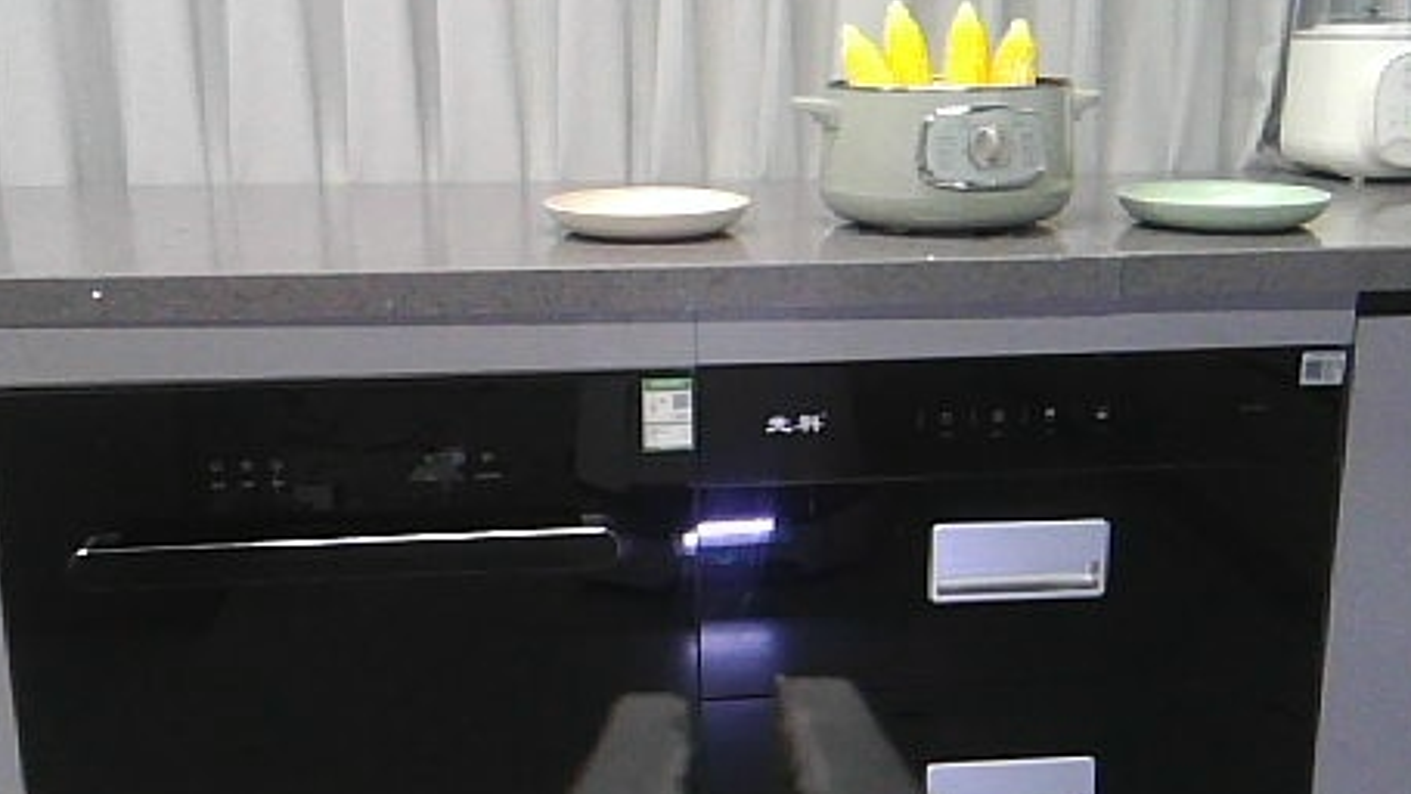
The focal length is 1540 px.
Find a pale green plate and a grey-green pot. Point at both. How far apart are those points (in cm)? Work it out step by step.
Pale green plate: pixel (1226, 203), depth ≈ 154.8 cm
Grey-green pot: pixel (947, 159), depth ≈ 138.3 cm
Difference across the image ≈ 30.2 cm
Depth difference = 154.8 − 138.3 = 16.5 cm
Distance = √(difference across the image² + depth difference²) = √(30.2² + 16.5²) = 34.4 cm
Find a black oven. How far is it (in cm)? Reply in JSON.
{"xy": [330, 659], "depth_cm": 135.2}
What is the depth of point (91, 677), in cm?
133.4
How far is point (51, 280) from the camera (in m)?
1.25
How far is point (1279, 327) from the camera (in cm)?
137.0
